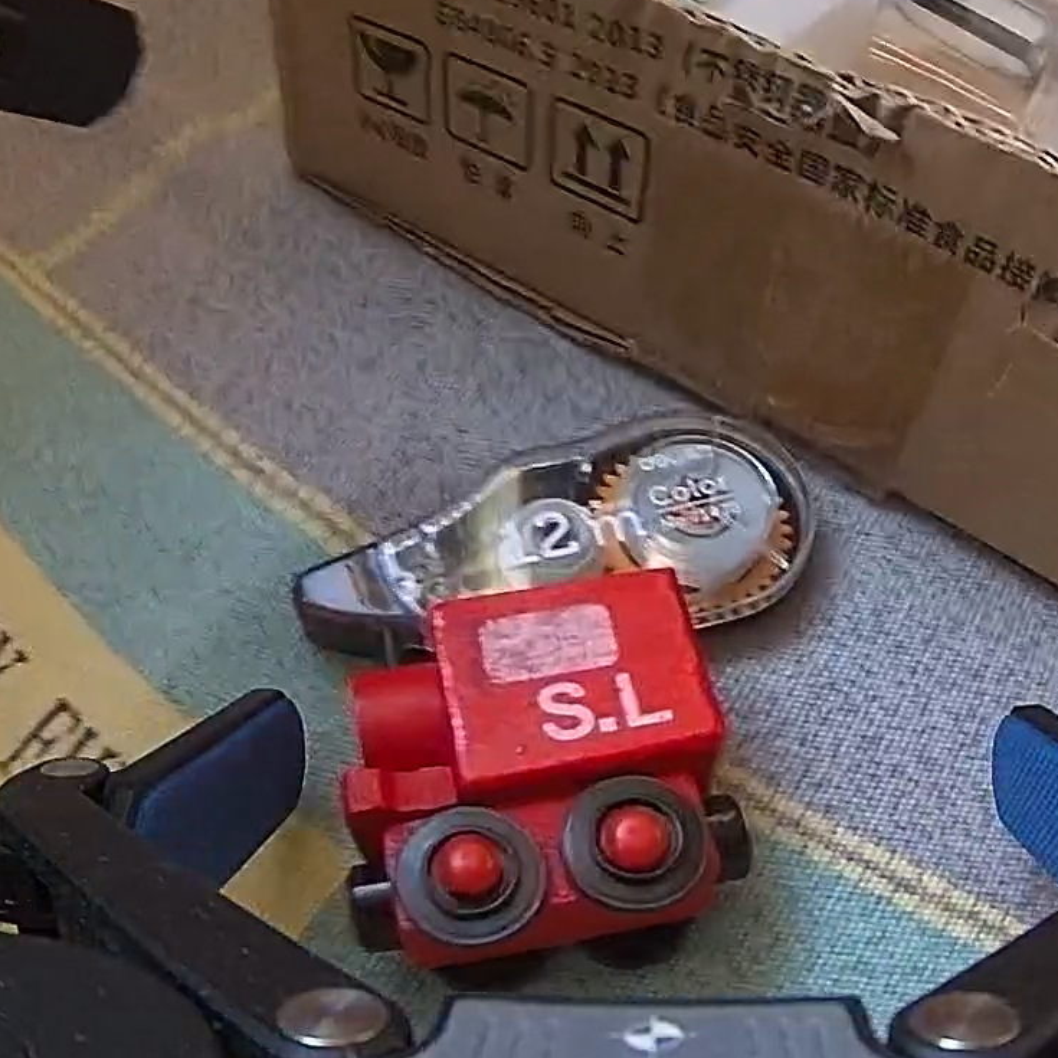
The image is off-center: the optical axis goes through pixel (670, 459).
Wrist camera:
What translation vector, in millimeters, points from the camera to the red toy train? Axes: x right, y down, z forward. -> (-14, 40, 120)
